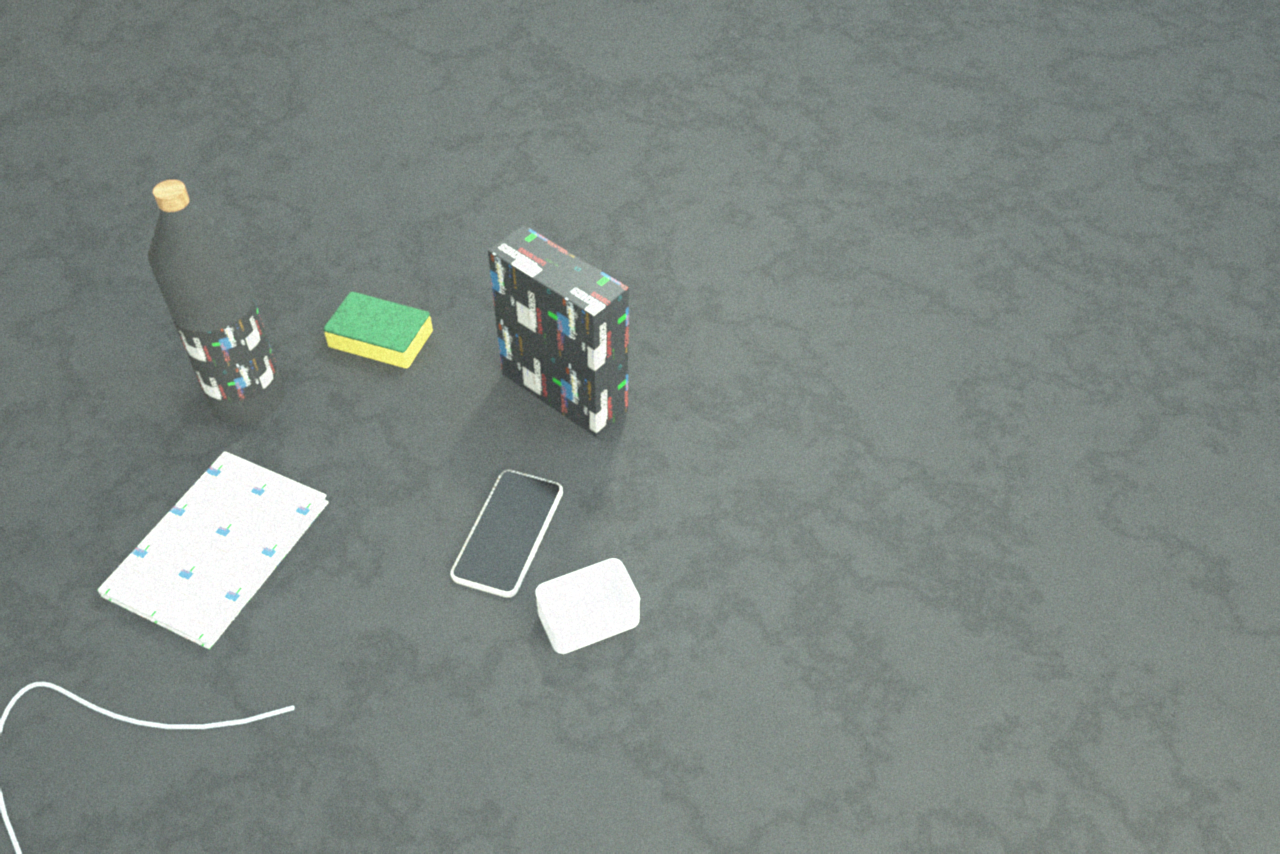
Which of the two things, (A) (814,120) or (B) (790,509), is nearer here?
(B) (790,509)

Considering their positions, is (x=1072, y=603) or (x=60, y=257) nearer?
(x=1072, y=603)

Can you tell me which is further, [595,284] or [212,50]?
[212,50]

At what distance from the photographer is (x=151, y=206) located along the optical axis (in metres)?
1.601

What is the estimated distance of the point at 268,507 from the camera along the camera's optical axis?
1.257 metres

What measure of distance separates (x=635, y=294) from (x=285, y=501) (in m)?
0.519

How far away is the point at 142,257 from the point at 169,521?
465mm

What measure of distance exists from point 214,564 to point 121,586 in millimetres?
94

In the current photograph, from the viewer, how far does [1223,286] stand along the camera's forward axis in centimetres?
152.5

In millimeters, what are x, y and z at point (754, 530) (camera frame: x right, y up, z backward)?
(126, -114, -1263)

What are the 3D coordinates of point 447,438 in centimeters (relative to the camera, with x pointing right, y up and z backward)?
(-22.5, -1.3, -134.1)

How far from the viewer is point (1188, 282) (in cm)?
152.9

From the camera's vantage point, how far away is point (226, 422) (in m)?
1.350

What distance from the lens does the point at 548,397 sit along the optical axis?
1362 mm

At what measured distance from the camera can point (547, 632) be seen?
1.172m

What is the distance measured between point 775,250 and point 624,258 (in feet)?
0.675

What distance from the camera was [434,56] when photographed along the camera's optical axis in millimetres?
1849
